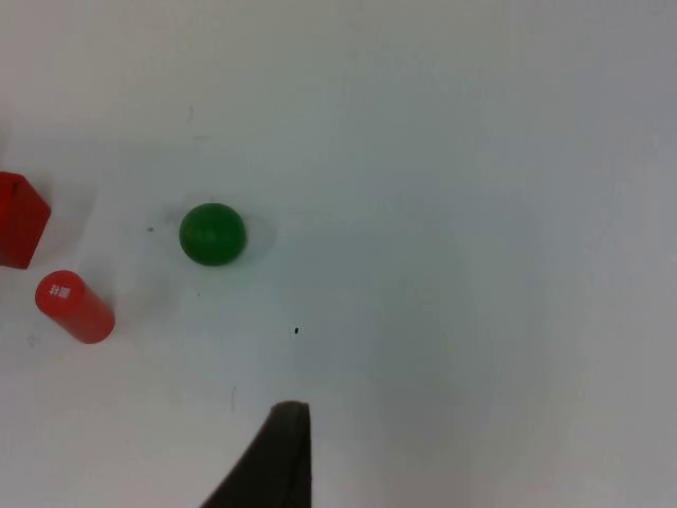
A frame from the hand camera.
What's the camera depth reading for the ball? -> Roughly 43.1 centimeters.
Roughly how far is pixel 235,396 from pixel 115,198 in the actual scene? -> Roughly 18.0 centimeters.
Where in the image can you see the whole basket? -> I can't find the whole basket in this picture.
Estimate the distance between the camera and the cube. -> Roughly 43.9 centimeters.
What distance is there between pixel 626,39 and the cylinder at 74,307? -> Roughly 48.5 centimeters.
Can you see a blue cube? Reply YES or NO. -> NO.
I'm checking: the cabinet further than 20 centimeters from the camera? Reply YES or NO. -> No cabinet in view, so I can't say.
